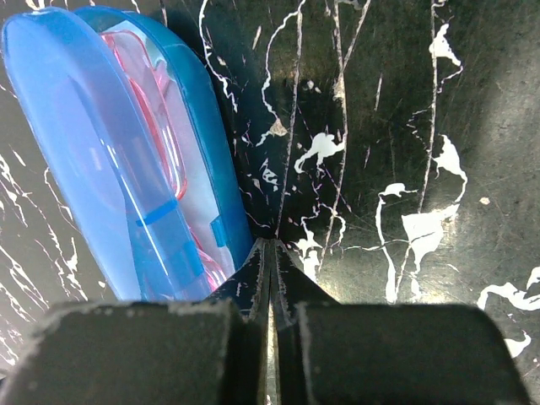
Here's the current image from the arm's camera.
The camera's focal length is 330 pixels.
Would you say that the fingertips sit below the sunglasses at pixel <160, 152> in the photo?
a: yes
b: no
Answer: a
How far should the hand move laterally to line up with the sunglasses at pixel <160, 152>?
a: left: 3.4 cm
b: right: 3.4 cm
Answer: a
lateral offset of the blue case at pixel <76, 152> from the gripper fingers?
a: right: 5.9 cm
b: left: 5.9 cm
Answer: b
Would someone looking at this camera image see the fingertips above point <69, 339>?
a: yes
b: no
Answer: a
